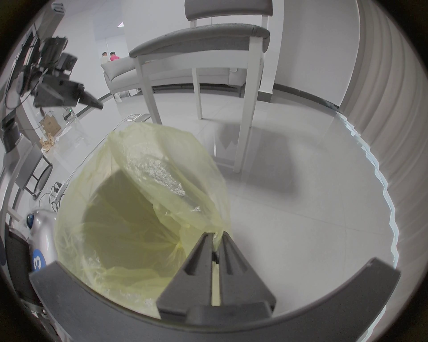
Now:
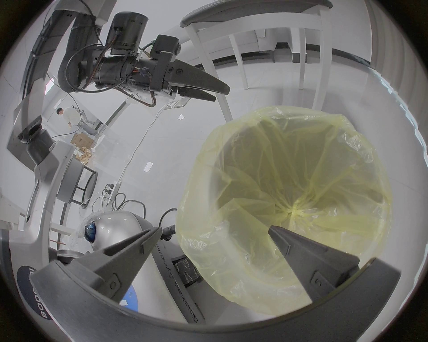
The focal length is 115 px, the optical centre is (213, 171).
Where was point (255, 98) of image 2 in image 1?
[202, 129]
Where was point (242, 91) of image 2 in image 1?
[194, 120]
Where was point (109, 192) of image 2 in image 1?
[56, 190]
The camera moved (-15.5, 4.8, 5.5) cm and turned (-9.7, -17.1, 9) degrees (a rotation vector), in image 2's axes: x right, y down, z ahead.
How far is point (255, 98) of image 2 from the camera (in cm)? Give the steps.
Same point in image 1: (202, 129)
Lens distortion: too large to triangulate
Estimated depth ≈ 55.3 cm
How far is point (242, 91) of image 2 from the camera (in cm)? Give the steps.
Same point in image 1: (194, 120)
Lens distortion: too large to triangulate
Estimated depth ≈ 62.8 cm
